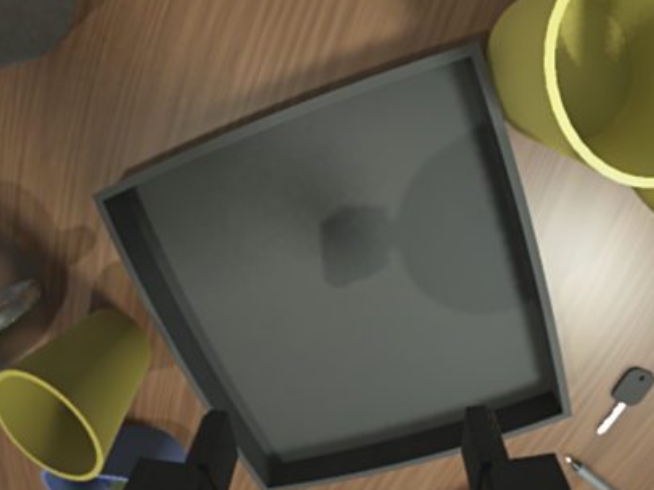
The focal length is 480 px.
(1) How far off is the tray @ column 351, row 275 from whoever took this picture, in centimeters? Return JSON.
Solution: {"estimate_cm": 23.8}
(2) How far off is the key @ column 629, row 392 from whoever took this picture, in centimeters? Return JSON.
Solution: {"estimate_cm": 24.7}
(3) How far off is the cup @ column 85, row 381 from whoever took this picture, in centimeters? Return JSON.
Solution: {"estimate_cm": 20.2}
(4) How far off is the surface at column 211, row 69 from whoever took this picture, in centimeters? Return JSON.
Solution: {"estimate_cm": 21.3}
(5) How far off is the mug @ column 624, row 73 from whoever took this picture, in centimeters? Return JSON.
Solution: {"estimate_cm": 18.6}
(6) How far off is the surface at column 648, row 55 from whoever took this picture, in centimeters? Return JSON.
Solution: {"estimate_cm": 16.6}
